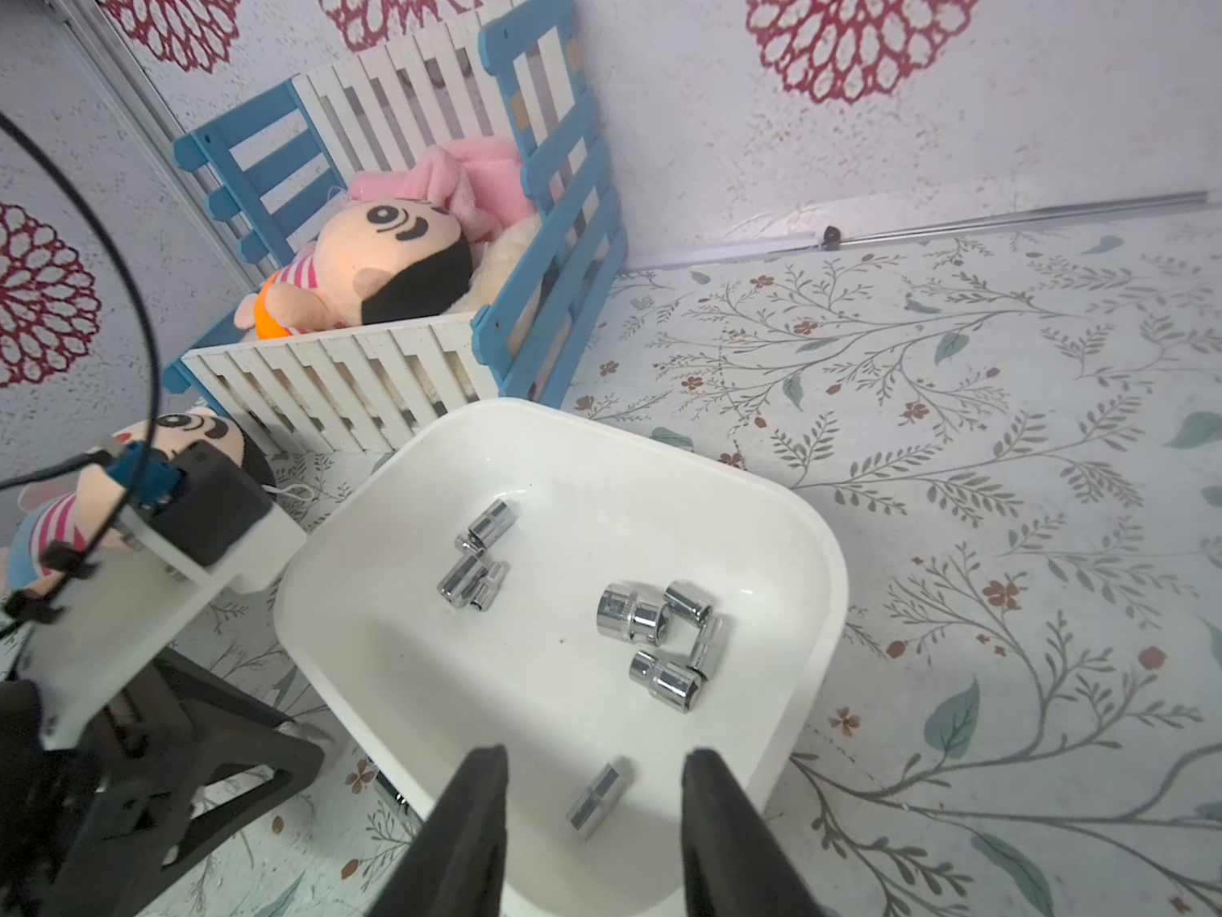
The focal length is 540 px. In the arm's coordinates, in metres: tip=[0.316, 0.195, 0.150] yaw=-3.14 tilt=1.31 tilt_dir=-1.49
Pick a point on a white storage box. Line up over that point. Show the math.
White storage box: pixel (459, 713)
Going straight down, the gripper lands at: (671, 893)
Offset right in the picture ≈ -0.110 m
Offset up in the picture ≈ 0.087 m
Picture right, in the arm's axes = (cos(yaw), sin(yaw)) = (cos(-3.14), sin(-3.14)) = (-1.000, -0.002)
Picture up, in the arm's axes = (-sin(yaw), cos(yaw)) = (0.002, -1.000)
Move = offset right × picture right + offset up × picture up = -0.110 × (-1.000, -0.002) + 0.087 × (0.002, -1.000) = (0.110, -0.087) m
Goal = tip + move = (0.316, 0.195) + (0.110, -0.087) = (0.426, 0.108) m
Distance to move = √(0.110² + (-0.087)²) = 0.140 m
Lined up to begin with (within 0.02 m)? 0.140 ≥ 0.02, so no
